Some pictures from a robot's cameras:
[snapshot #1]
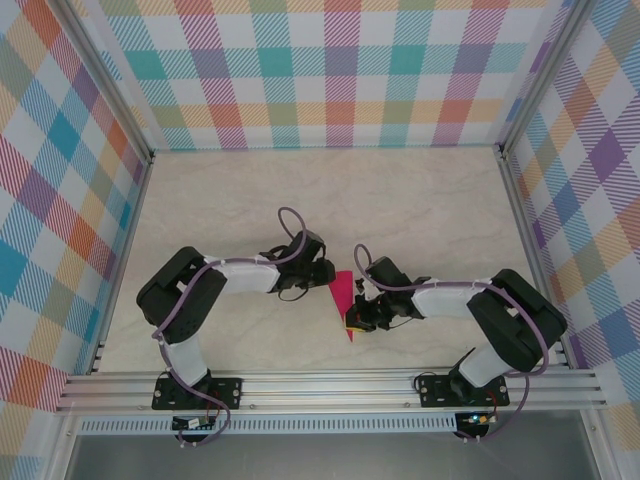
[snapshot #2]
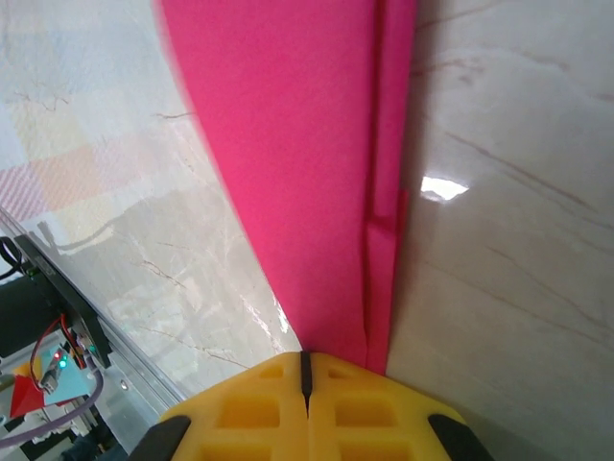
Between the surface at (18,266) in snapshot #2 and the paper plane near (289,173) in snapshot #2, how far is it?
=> 44.6 centimetres
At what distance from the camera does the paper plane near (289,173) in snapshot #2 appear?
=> 6.9 centimetres
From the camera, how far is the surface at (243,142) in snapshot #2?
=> 7.5 centimetres
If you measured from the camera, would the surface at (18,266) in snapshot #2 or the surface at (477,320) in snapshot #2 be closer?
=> the surface at (477,320) in snapshot #2
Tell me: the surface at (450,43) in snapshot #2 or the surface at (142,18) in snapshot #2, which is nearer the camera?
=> the surface at (450,43) in snapshot #2
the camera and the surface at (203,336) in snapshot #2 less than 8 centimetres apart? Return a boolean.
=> false
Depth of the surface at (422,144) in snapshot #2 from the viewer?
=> 5.1 centimetres
